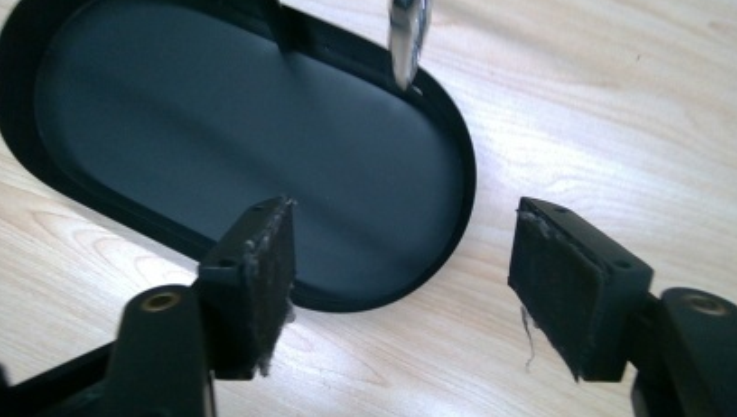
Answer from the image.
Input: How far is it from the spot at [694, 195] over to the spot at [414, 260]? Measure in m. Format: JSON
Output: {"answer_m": 0.181}
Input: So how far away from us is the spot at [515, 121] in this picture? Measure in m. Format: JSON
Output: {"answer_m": 0.249}
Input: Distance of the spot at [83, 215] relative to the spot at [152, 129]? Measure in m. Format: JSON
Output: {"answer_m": 0.071}
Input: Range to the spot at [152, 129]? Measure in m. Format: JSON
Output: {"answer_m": 0.257}
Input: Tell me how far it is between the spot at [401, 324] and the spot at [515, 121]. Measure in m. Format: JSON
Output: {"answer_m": 0.146}
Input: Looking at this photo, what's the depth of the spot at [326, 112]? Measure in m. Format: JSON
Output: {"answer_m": 0.254}
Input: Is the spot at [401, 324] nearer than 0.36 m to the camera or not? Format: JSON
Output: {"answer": true}
